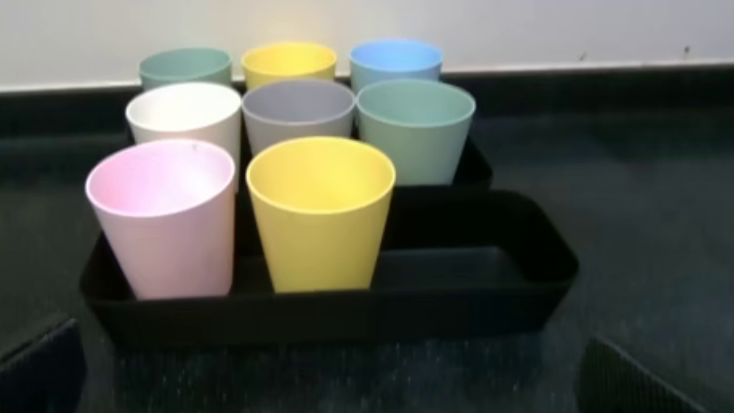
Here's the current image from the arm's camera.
> the yellow cup near (319, 178) how wide
About 6.4 centimetres
> How broad is the pink cup near (159, 186)?
About 6.5 centimetres
> How far back from the lens is the pink cup near (159, 186)?
About 29.7 centimetres
